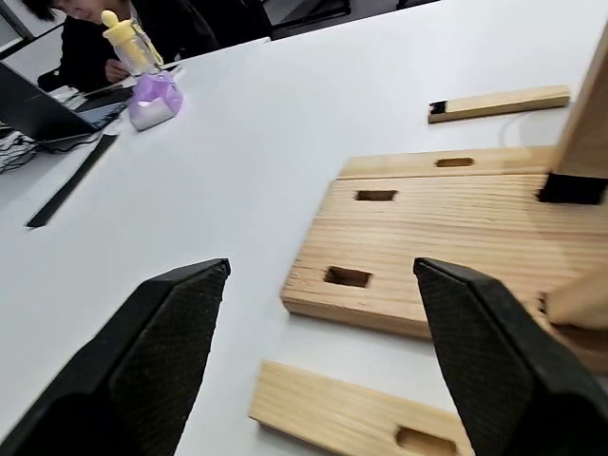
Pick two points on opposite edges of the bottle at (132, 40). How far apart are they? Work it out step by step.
True span: about 8.5 cm
Edges: (116, 52), (144, 32)
Apparent span = sqrt((144 - 116)^2 + (52 - 32)^2) = 34 px
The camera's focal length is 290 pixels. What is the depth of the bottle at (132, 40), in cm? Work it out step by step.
Depth = focal length * true span / apparent span = 290 * 8.5 / 34 = 72.5 cm
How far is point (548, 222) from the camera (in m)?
0.193
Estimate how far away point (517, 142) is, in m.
0.277
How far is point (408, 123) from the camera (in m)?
0.346
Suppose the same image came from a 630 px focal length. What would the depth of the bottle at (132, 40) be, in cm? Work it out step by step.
Depth = focal length * true span / apparent span = 630 * 8.5 / 34 = 157.5 cm
